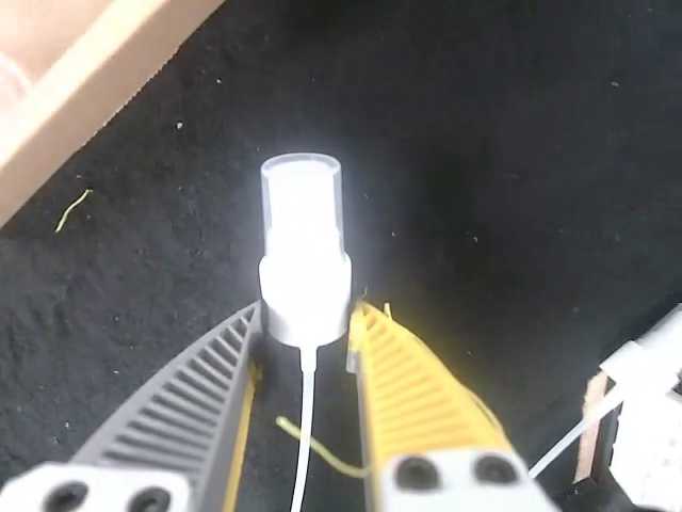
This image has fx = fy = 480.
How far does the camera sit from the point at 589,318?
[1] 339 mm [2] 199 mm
2
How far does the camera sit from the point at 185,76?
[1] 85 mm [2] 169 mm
2
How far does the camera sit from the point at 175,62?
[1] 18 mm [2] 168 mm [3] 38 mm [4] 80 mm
2
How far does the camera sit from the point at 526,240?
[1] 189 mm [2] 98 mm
1
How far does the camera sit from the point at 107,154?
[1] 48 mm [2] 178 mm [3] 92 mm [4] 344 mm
2
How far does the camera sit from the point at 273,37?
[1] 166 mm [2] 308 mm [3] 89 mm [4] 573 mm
1
